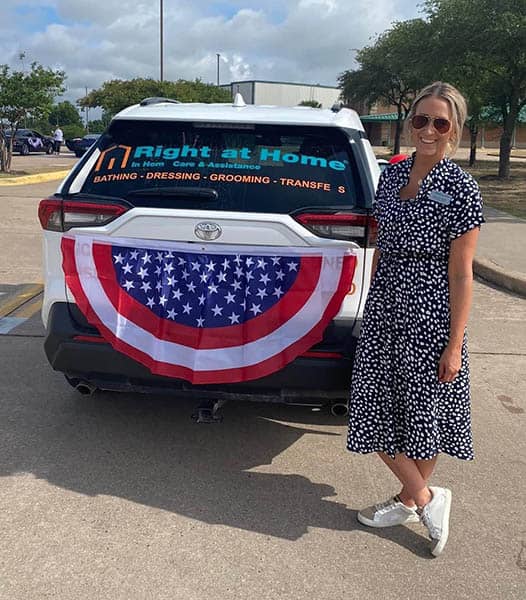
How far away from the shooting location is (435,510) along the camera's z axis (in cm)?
293

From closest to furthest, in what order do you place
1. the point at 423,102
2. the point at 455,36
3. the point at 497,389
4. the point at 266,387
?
the point at 423,102
the point at 266,387
the point at 497,389
the point at 455,36

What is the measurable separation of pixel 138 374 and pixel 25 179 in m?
17.5

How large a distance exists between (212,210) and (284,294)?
529 millimetres

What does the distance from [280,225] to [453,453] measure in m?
1.28

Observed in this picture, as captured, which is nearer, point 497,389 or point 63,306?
point 63,306

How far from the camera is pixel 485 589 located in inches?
104

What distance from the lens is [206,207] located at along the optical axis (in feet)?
10.5

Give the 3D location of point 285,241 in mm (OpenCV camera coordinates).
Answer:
(106, -275, 3109)

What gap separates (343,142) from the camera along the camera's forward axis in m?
3.42

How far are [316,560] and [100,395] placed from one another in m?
2.12

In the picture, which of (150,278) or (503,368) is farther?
(503,368)

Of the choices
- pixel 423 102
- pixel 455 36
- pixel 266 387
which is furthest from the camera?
pixel 455 36

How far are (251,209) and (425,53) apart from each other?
19.7m

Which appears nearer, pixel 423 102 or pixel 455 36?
pixel 423 102

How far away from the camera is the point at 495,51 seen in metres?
19.2

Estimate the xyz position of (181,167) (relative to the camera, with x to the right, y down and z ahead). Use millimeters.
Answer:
(-411, -668, 3340)

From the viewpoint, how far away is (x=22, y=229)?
35.9 ft

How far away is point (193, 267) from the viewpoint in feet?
10.3

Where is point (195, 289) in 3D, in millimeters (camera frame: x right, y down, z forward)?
(-320, -50, 3141)

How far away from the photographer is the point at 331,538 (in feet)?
9.71

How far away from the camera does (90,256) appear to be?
3.23m

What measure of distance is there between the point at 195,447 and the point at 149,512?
698 mm
